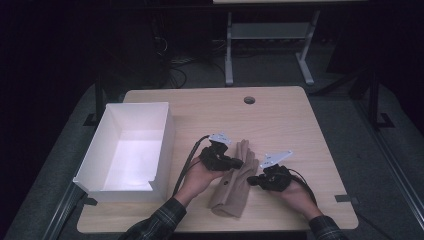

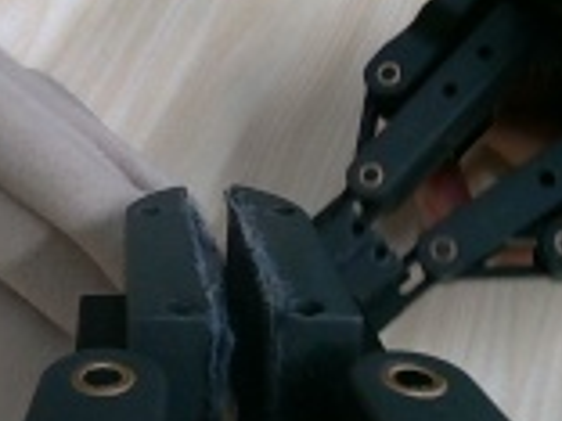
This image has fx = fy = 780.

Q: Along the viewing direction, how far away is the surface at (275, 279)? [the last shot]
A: 83 mm
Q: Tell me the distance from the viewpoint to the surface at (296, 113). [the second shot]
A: 241 mm
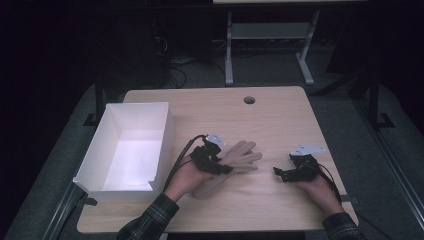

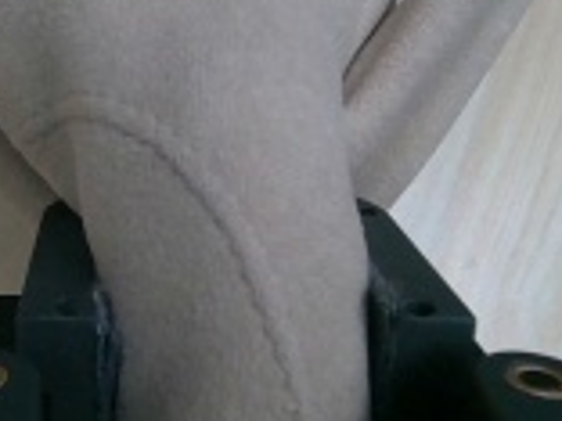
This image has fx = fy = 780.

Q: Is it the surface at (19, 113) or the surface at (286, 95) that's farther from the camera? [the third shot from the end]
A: the surface at (286, 95)
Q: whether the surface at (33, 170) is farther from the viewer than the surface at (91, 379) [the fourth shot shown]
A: yes
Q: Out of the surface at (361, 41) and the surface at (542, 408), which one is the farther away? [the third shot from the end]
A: the surface at (361, 41)
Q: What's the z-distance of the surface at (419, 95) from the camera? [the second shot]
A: 175 mm
